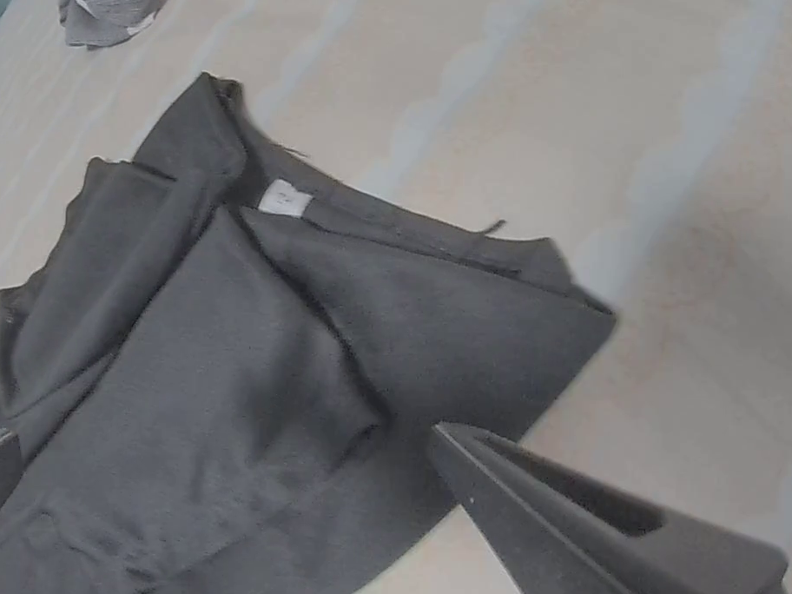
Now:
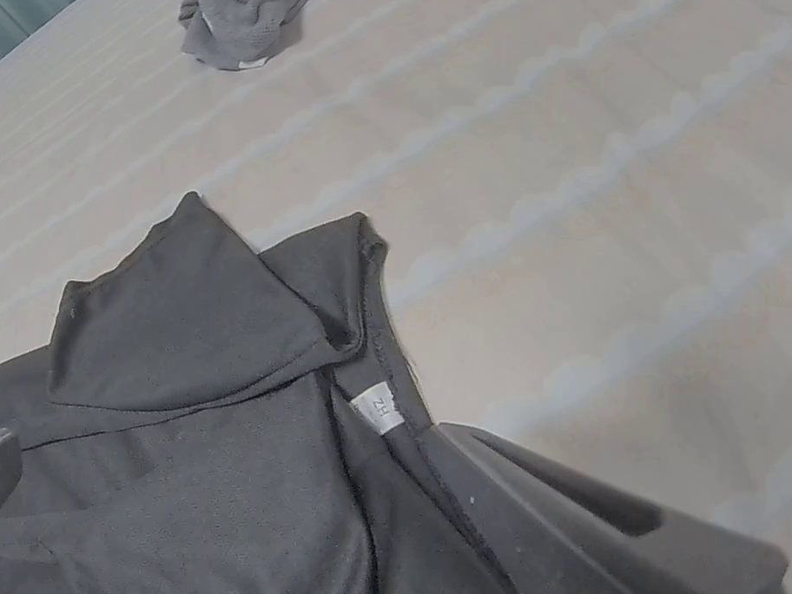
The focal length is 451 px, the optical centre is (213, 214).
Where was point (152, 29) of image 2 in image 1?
[41, 46]
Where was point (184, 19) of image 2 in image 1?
[63, 17]
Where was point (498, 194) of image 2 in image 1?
[458, 16]
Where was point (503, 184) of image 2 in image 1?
[458, 3]
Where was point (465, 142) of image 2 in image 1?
out of view
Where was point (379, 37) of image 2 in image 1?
out of view
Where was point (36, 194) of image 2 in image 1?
out of view
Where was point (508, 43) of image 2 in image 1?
out of view
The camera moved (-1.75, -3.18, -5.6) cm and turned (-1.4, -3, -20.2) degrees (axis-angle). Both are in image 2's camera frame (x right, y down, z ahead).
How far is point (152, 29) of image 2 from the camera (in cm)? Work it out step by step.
Match in image 1: (41, 46)
Lens distortion: too large to triangulate
Estimated depth ≈ 62.2 cm
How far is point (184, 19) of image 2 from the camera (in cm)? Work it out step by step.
Match in image 1: (63, 17)
Lens distortion: too large to triangulate
Estimated depth ≈ 53.6 cm
